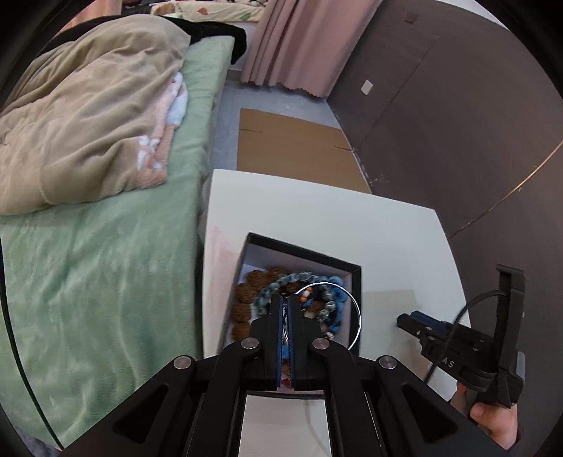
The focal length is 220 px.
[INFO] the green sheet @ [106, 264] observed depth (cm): 17
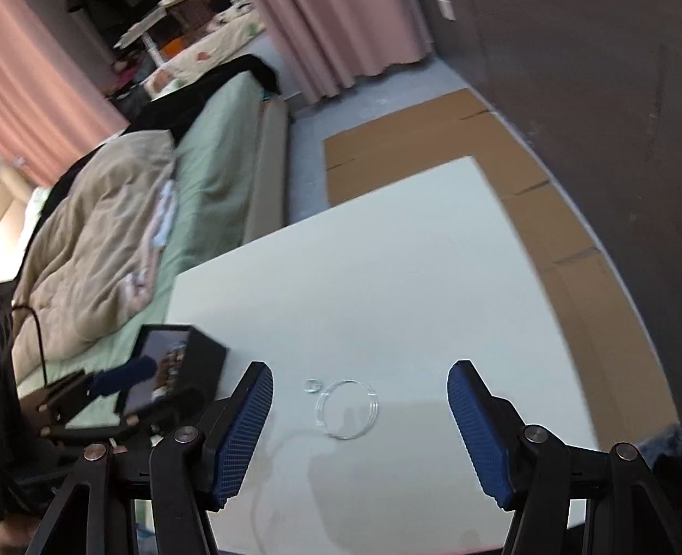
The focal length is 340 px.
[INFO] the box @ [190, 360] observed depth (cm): 30
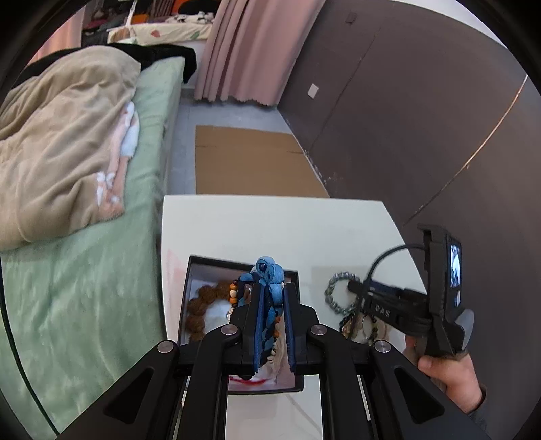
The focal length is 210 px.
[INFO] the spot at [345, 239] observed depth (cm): 33
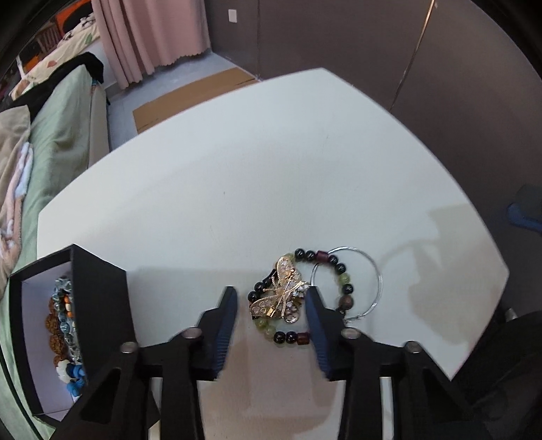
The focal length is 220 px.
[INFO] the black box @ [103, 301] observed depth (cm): 9
